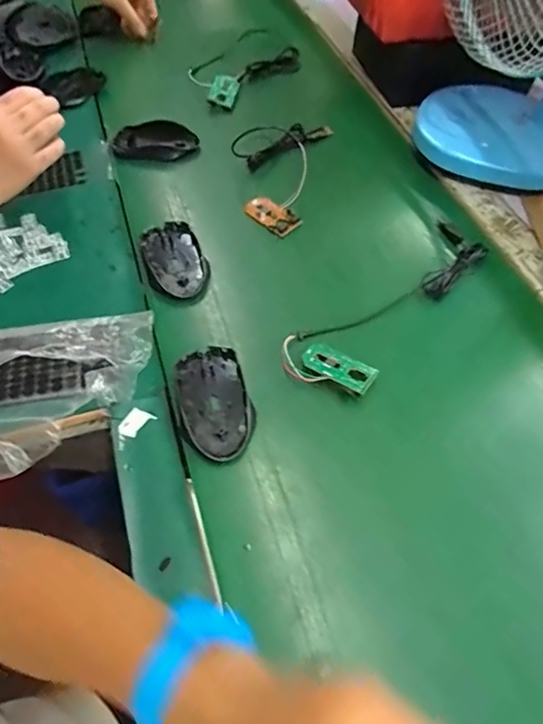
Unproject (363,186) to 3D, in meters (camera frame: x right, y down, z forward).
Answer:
(0.126, -0.241, 0.689)

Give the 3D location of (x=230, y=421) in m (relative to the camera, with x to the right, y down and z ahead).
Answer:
(-0.036, 0.052, 0.444)

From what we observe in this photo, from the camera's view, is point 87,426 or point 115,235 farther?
point 115,235

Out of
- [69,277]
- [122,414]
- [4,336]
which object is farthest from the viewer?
[69,277]

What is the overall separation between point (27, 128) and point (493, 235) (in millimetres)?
532

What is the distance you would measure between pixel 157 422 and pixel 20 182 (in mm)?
321

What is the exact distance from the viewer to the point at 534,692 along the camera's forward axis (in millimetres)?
549

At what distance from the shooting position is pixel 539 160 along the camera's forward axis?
2.061 ft

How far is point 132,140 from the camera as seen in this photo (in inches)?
27.13

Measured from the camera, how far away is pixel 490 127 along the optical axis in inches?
25.68

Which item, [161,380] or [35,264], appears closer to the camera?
[161,380]

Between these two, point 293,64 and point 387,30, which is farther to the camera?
point 293,64

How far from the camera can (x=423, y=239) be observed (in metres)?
0.676

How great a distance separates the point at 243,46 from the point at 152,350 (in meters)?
0.619

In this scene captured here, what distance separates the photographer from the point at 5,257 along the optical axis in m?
0.552

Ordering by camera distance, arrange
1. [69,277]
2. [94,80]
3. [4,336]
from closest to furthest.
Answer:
[4,336] < [69,277] < [94,80]

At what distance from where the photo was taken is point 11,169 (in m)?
0.529

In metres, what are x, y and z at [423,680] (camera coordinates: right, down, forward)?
(0.190, 0.398, 0.626)

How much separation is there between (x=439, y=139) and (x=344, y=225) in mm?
167

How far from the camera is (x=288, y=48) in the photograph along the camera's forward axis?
82.4 cm

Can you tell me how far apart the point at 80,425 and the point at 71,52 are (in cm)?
71.5

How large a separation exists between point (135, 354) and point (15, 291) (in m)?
0.171

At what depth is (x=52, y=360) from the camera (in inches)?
18.32
